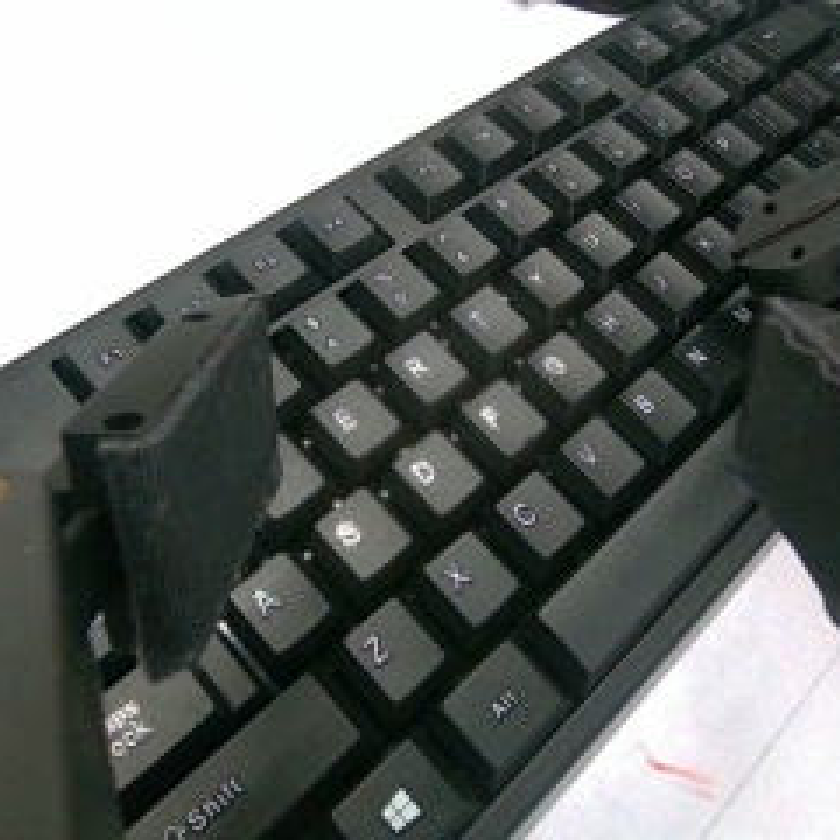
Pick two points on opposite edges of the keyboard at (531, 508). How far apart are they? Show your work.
True size ≈ 13.1 cm
Edges: (344, 177), (635, 691)
Size in pixels = √((635 − 344)² + (691 − 177)²) = 591 px
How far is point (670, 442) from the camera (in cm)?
15.8
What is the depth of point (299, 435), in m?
0.151
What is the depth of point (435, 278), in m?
0.174
